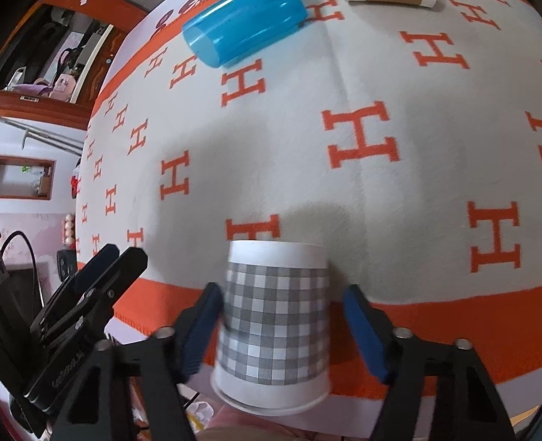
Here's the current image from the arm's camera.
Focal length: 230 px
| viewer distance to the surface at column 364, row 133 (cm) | 13.3 |
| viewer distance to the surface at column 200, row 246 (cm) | 19.3 |
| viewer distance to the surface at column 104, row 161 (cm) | 32.4 |
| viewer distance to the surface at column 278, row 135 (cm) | 16.2 |
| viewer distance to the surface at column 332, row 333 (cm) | 13.7 |
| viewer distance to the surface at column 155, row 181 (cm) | 23.1 |
